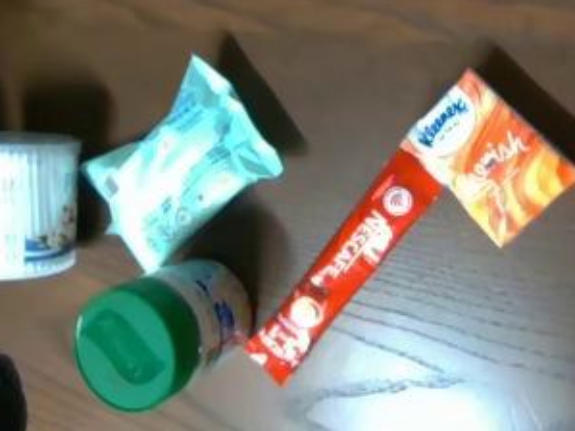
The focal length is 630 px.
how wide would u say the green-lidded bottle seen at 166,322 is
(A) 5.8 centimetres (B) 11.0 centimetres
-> A
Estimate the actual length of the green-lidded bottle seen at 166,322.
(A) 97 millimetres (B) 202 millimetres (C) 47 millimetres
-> A
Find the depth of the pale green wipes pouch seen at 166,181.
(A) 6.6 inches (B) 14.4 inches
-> B
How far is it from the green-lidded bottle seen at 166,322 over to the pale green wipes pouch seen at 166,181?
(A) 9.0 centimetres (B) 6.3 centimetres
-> A
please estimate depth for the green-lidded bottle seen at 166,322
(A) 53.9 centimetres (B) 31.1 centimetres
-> B
